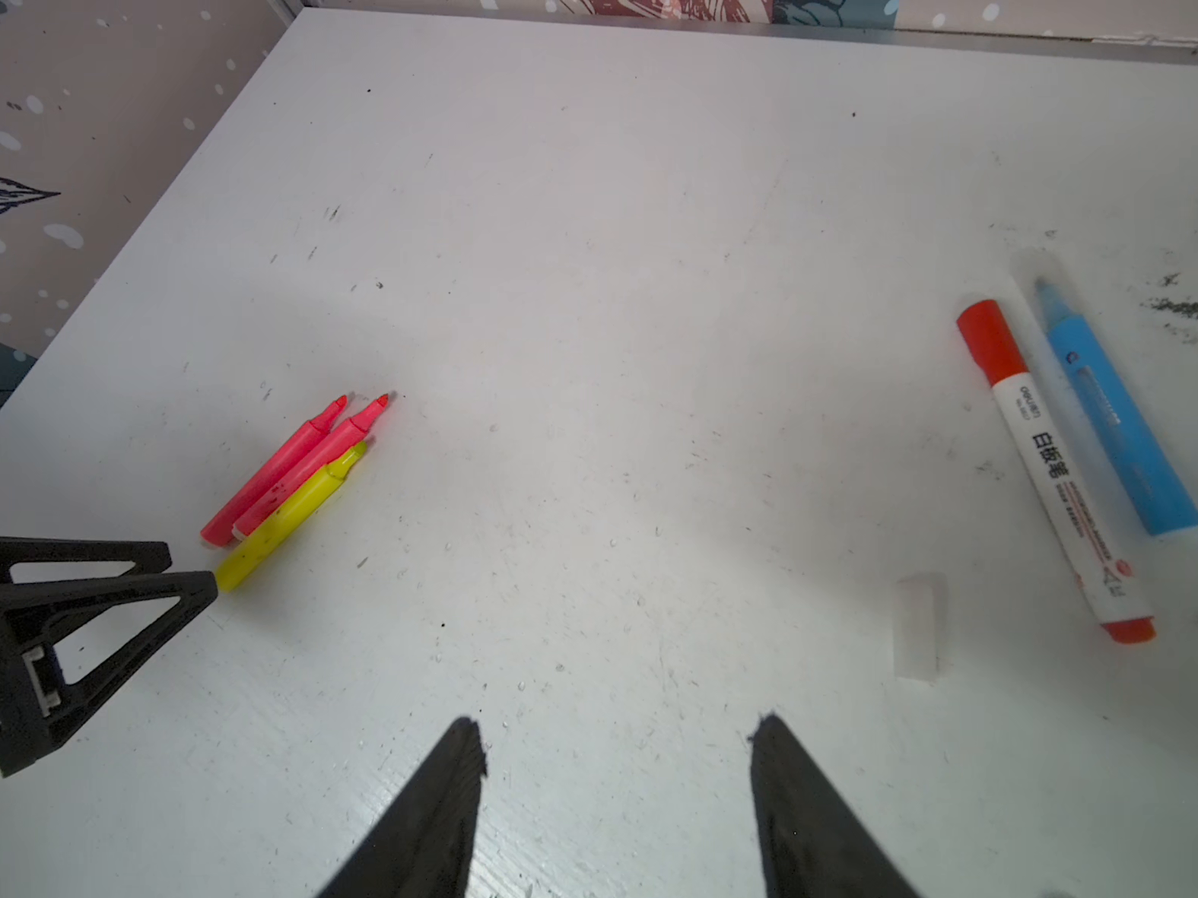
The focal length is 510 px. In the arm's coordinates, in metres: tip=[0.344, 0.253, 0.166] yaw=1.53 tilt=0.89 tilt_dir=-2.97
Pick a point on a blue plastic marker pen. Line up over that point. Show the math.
Blue plastic marker pen: at (1118, 419)
Going straight down, the gripper lands at: (696, 704)
Offset right in the picture ≈ 0.186 m
Offset up in the picture ≈ 0.104 m
Picture right, in the arm's axes = (cos(yaw), sin(yaw)) = (cos(1.53), sin(1.53)) = (0.041, 0.999)
Picture up, in the arm's axes = (-sin(yaw), cos(yaw)) = (-0.999, 0.041)
Move = offset right × picture right + offset up × picture up = 0.186 × (0.041, 0.999) + 0.104 × (-0.999, 0.041) = (-0.096, 0.190) m
New position = tip + move = (0.344, 0.253) + (-0.096, 0.190) = (0.248, 0.443) m
Length of the move = √((-0.096)² + 0.190²) = 0.213 m
Lined up before moving (within 0.02 m)? 0.213 ≥ 0.02, so no
